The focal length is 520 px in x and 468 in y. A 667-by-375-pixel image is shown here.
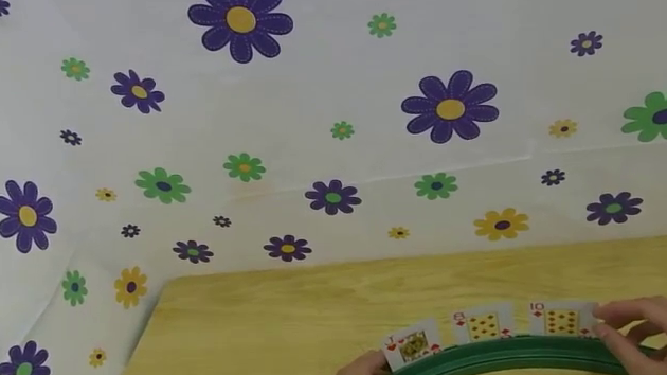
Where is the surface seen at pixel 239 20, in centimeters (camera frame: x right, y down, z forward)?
(-9.0, -17.7, 50.6)

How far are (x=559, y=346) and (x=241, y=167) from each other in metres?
0.433

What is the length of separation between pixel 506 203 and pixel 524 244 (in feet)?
0.293

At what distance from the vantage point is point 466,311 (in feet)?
1.747

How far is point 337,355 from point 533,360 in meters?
0.233

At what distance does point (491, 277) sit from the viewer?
2.239ft

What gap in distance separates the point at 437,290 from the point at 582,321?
20.5cm

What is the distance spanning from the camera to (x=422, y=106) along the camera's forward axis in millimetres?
556

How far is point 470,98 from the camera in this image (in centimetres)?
54.2

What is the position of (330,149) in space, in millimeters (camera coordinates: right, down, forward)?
(-4, -49, 615)

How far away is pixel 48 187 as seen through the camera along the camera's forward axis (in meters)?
0.672

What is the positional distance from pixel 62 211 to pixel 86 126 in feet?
0.430

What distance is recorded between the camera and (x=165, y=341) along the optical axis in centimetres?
74.9

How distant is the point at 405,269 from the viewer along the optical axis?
0.726 metres

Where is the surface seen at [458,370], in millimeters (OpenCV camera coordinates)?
(139, 227, 572)

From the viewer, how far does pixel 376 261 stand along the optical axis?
75.4cm

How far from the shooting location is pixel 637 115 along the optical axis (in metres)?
0.533
